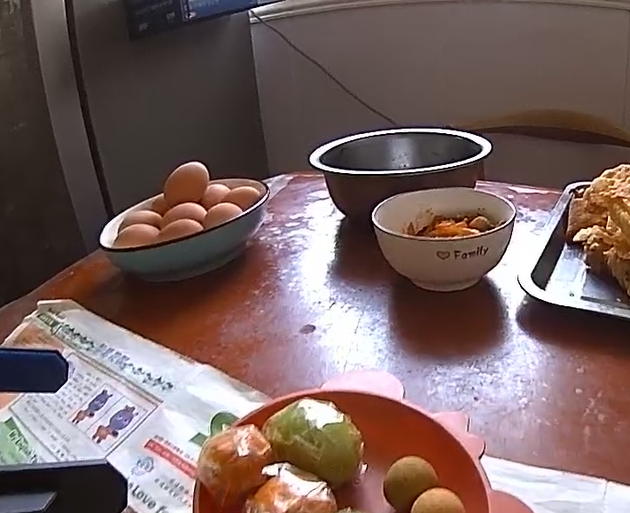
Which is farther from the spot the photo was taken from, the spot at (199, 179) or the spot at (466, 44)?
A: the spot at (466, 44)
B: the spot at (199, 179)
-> A
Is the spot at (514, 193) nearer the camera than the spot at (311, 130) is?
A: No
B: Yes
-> B
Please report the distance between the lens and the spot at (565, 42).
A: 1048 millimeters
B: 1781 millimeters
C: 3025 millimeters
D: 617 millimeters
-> A
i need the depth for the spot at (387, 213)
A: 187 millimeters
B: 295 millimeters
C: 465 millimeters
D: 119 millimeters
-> C
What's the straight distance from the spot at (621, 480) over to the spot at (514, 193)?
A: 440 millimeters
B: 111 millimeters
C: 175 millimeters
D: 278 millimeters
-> A
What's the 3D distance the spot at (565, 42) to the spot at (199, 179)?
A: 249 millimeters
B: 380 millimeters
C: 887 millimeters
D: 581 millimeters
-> C
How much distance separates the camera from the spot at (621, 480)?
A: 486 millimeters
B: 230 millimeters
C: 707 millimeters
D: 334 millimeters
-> B
